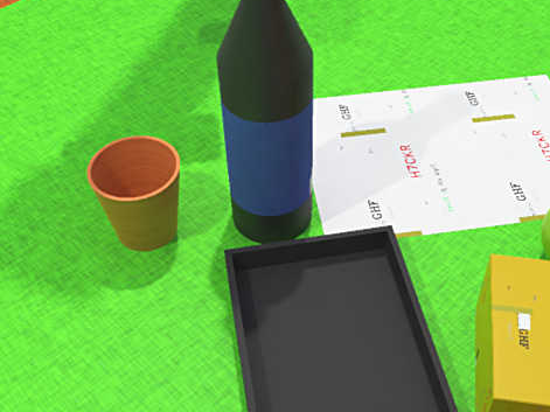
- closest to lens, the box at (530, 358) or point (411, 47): box at (530, 358)
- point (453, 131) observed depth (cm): 80.0
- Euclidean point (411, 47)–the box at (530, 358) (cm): 47.8
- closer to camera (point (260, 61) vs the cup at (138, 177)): point (260, 61)
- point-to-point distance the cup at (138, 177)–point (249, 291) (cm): 15.2
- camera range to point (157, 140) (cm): 68.3
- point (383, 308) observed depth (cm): 64.9
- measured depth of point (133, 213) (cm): 65.0
